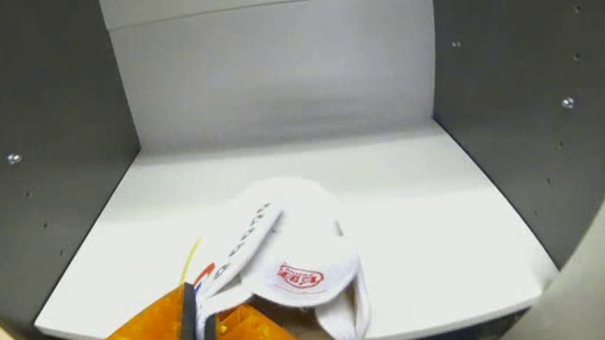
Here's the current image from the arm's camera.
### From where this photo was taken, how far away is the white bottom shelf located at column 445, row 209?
Roughly 291 mm from the viewpoint.

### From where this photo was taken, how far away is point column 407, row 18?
Roughly 354 mm from the viewpoint.

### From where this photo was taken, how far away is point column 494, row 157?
Roughly 297 mm from the viewpoint.

